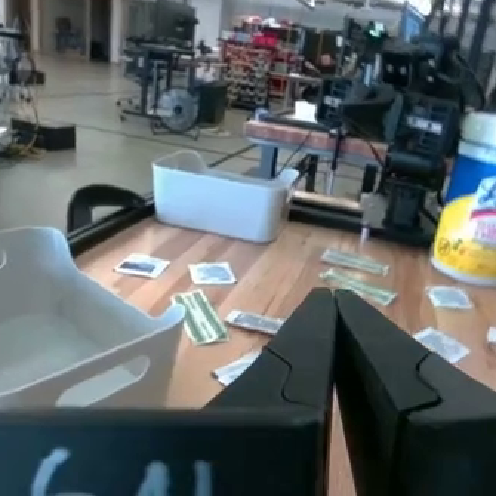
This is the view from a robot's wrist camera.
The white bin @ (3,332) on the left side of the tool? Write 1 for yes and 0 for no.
1

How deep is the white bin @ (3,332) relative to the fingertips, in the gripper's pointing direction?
24.7 centimeters

